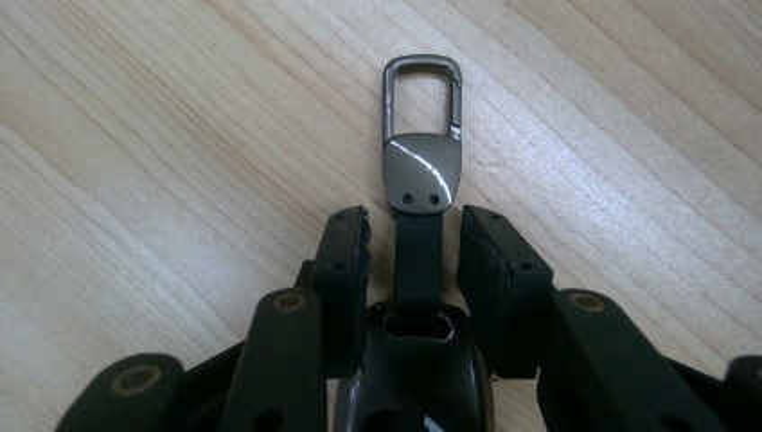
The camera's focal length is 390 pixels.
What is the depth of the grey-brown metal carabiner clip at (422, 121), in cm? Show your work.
Physical span ~ 4.2 cm
Opposite edges: (422, 54), (422, 213)
Span in pixels = 213 - 54 = 159 px
Distance from the camera = focal length * physical span / span in pixels = 390 * 4.2 / 159 = 10.3 cm
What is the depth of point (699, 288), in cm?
10.8
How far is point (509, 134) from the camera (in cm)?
10.9
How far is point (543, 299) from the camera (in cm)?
6.8
